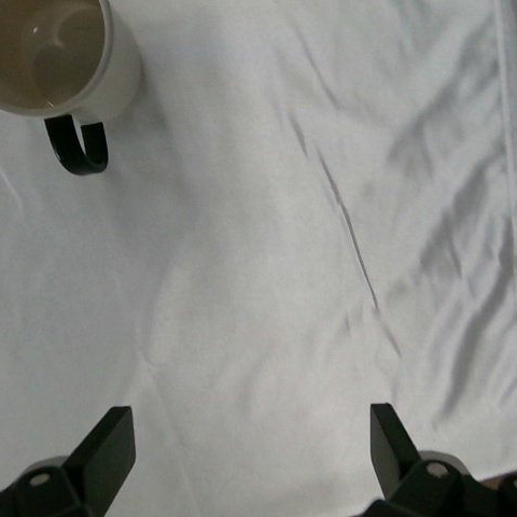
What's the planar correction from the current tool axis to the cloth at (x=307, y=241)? Right 0.035m, up 0.054m.
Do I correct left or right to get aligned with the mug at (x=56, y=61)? Left.
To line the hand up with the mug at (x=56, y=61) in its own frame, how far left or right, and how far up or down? Left 0.149m, up 0.186m.
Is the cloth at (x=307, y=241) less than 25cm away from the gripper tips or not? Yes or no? Yes.
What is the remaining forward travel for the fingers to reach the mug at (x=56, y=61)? Approximately 0.158m.
